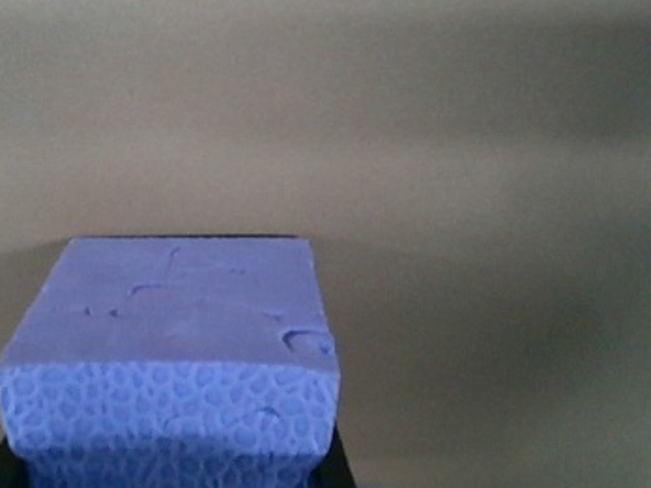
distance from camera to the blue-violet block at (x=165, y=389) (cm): 12.4
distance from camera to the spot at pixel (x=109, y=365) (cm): 12.1
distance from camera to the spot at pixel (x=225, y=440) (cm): 12.8
